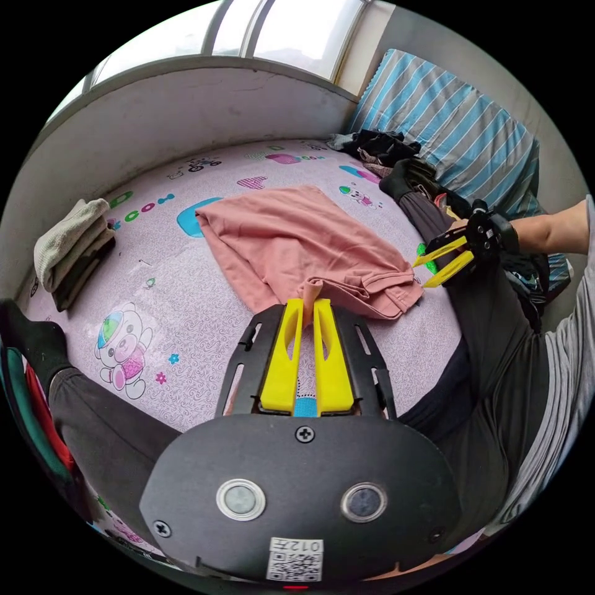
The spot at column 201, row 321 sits 26.8 centimetres from the camera.
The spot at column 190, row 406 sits 20.4 centimetres from the camera.
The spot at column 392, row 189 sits 66.0 centimetres from the camera.
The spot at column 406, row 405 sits 26.2 centimetres from the camera.
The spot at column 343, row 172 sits 71.5 centimetres from the camera.
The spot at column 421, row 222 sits 54.9 centimetres from the camera.
